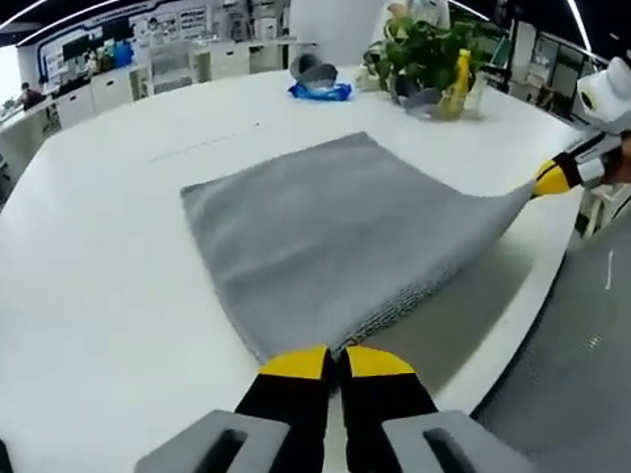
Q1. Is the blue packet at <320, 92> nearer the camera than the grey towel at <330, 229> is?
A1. No.

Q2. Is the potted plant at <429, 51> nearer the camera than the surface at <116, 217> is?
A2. No.

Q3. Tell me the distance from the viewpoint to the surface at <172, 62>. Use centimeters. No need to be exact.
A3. Approximately 200 centimeters.

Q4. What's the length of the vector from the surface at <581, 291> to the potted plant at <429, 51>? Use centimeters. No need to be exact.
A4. Just about 69 centimeters.

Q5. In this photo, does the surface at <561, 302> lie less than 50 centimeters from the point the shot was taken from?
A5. Yes.

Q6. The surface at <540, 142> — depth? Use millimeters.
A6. About 649 millimeters.

